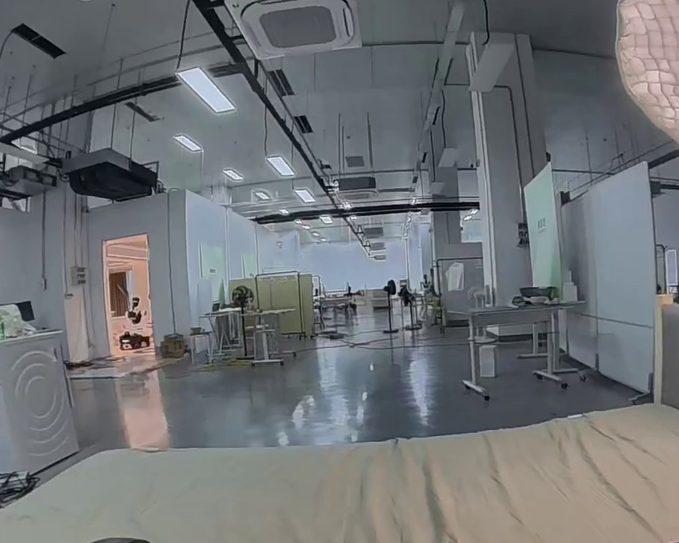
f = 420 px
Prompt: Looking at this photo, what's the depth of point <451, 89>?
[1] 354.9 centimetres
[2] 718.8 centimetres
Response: [2] 718.8 centimetres

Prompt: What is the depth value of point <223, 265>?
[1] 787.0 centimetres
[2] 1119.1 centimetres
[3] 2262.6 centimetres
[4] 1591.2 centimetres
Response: [1] 787.0 centimetres

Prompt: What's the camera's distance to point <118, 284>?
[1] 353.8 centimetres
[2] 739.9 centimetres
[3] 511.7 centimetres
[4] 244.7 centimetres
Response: [2] 739.9 centimetres

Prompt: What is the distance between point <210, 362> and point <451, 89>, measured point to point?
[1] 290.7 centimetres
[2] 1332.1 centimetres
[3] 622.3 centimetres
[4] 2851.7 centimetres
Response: [3] 622.3 centimetres

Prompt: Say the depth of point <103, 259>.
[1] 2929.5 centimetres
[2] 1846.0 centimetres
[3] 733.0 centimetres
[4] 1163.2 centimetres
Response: [3] 733.0 centimetres

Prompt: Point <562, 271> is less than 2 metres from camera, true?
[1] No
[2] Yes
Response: [1] No

